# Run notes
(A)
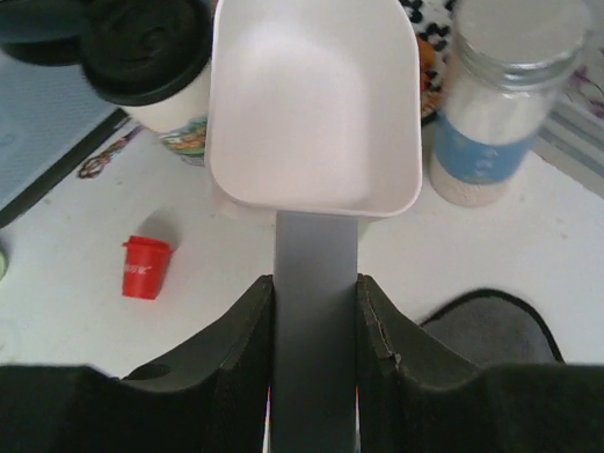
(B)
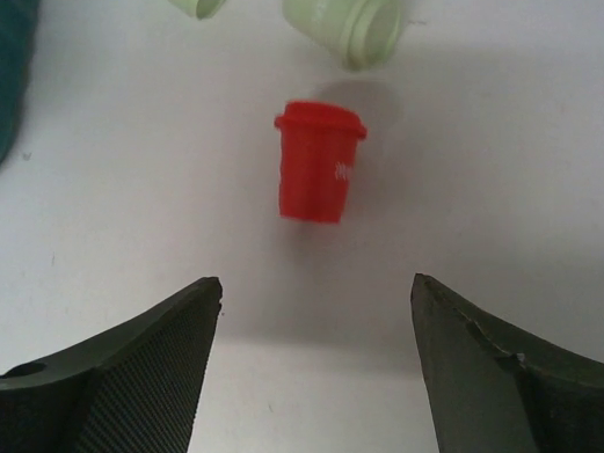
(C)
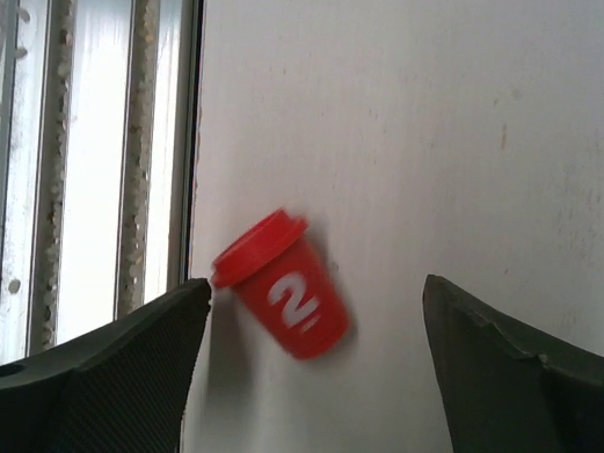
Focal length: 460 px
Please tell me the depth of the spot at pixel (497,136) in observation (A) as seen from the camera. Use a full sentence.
The camera is separated from the spot at pixel (497,136) in observation (A) by 23.8 centimeters.
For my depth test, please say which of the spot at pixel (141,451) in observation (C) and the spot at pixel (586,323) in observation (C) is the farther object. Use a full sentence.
Comparing the spot at pixel (586,323) in observation (C) and the spot at pixel (141,451) in observation (C), the more distant object is the spot at pixel (586,323) in observation (C).
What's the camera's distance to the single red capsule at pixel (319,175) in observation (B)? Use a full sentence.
Seen from the camera, the single red capsule at pixel (319,175) in observation (B) lies at a depth of 16.8 centimeters.
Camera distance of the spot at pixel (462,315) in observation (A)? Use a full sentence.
The spot at pixel (462,315) in observation (A) lies at roughly 27.3 centimeters from the camera.
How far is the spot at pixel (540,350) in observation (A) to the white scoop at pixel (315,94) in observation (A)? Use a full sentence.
The segment joining the spot at pixel (540,350) in observation (A) and the white scoop at pixel (315,94) in observation (A) has a length of 20.1 centimeters.
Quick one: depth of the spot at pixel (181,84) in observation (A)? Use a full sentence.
Measured from the camera, the spot at pixel (181,84) in observation (A) is 27.8 centimeters away.
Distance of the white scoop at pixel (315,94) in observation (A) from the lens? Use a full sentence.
The scene depth at the white scoop at pixel (315,94) in observation (A) is 16.4 centimeters.
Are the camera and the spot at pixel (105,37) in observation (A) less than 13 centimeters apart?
no
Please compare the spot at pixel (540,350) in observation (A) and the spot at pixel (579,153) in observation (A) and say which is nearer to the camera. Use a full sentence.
Of the spot at pixel (540,350) in observation (A) and the spot at pixel (579,153) in observation (A), the lower depth value goes to the spot at pixel (540,350) in observation (A).
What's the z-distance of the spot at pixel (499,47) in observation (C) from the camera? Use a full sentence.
The spot at pixel (499,47) in observation (C) is at a depth of 16.8 centimeters.
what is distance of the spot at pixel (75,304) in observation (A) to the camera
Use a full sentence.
The spot at pixel (75,304) in observation (A) sits 35.6 centimeters from the camera.
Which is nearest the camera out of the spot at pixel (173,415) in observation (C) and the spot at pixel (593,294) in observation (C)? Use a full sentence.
In the depth comparison of the spot at pixel (173,415) in observation (C) and the spot at pixel (593,294) in observation (C), the closer one is the spot at pixel (173,415) in observation (C).
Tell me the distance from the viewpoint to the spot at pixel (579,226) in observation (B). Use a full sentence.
The distance between the lens and the spot at pixel (579,226) in observation (B) is 18.2 centimeters.
